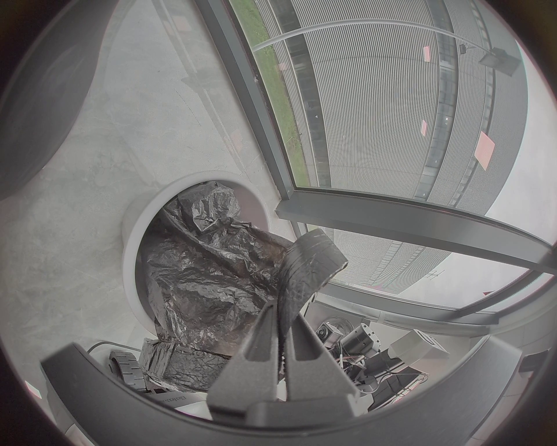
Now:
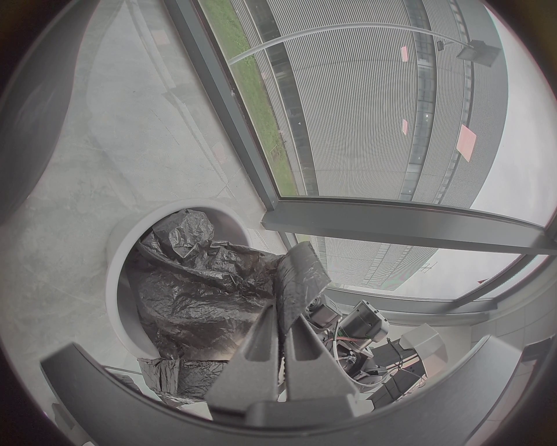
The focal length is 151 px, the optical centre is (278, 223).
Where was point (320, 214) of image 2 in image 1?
[333, 207]
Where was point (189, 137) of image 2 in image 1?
[211, 120]
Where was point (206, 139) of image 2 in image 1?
[227, 123]
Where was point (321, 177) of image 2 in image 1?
[335, 173]
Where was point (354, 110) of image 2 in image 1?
[375, 106]
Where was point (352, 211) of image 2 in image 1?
[365, 207]
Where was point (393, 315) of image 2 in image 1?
[396, 318]
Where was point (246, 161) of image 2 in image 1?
[264, 149]
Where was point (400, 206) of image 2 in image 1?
[413, 206]
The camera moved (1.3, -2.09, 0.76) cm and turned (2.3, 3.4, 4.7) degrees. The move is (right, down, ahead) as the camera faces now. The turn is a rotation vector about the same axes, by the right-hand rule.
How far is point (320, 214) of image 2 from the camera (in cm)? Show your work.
Match in image 1: (333, 207)
Lens distortion: small
With the camera's turn undone = (333, 207) rotated by (-2.3, -3.4, -4.7) degrees = (322, 209)
Disparity in y = 209 − 214 = -5 px, too small to triangulate
Depth by eye ≈ 63.7 cm
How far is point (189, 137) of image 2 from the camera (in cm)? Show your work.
Match in image 1: (211, 120)
Lens distortion: too large to triangulate
Depth by eye ≈ 34.6 cm
